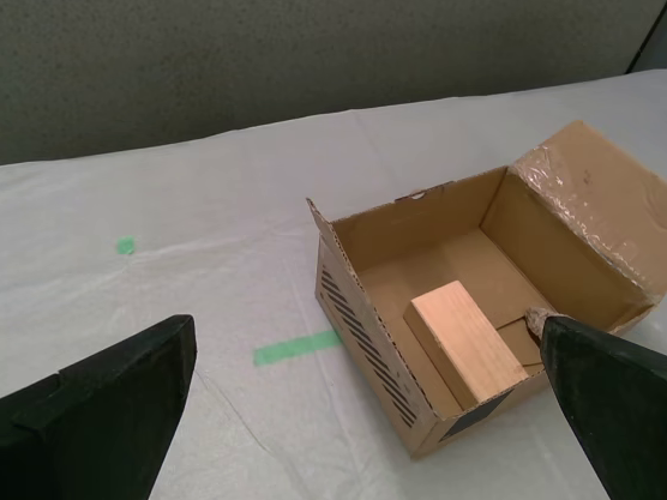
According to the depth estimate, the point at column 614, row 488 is 8.4 centimetres from the camera.
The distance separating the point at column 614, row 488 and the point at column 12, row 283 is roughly 56.2 centimetres.
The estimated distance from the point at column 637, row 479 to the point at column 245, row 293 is 45.5 centimetres.
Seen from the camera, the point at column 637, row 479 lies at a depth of 7.9 centimetres.
